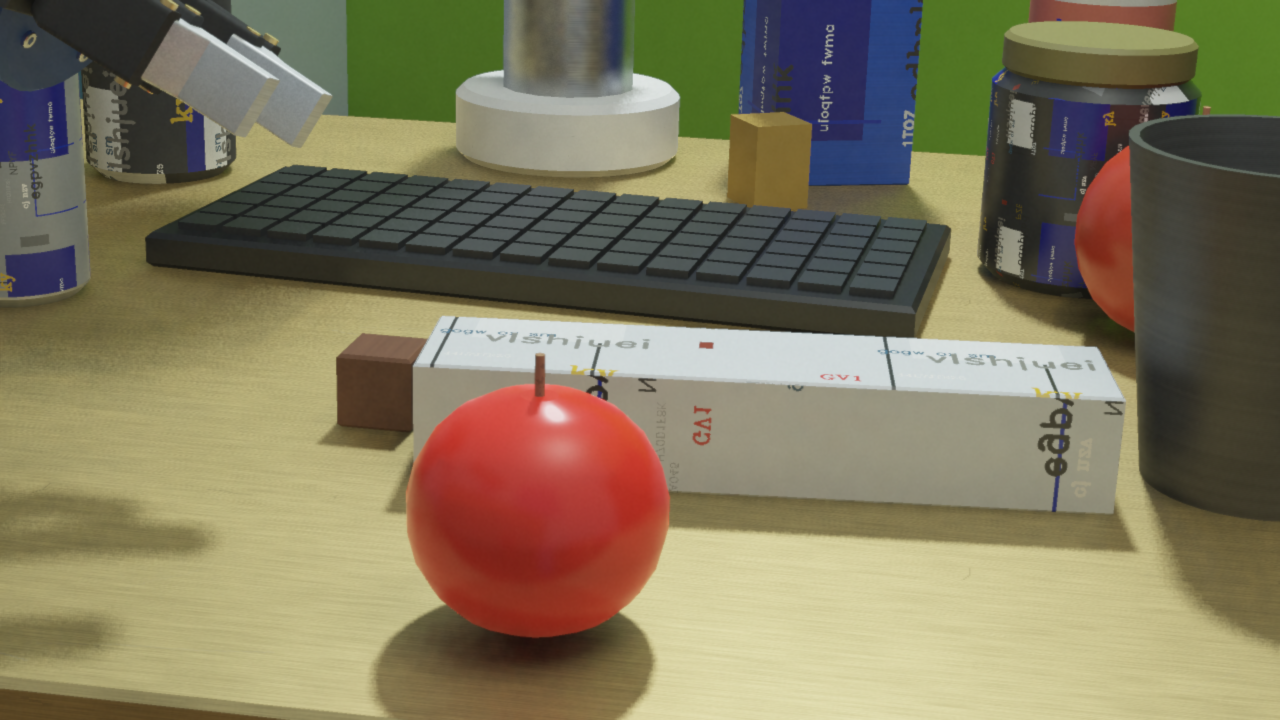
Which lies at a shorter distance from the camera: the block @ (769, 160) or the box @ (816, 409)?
Pretty sure it's the box.
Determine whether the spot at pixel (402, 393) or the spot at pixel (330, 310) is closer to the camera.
Going with the spot at pixel (402, 393).
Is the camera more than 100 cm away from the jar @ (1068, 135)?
no
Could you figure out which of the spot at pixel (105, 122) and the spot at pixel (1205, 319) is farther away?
the spot at pixel (105, 122)
